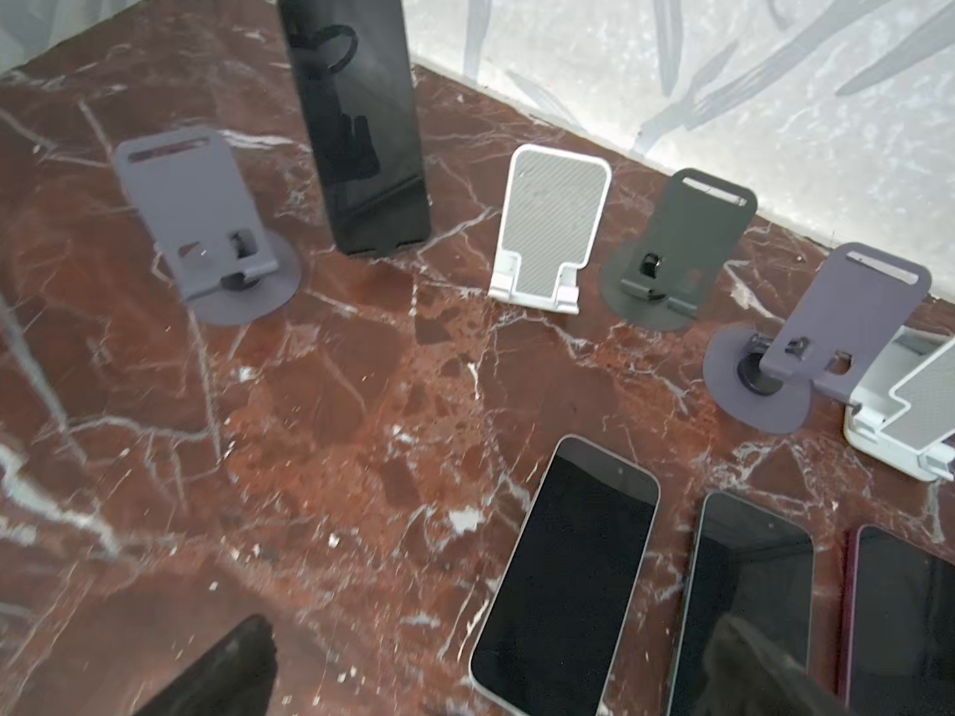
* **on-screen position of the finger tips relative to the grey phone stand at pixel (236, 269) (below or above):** below
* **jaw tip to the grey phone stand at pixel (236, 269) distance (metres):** 0.28
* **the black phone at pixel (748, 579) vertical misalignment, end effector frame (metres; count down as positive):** 0.13
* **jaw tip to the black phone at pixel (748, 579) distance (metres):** 0.24
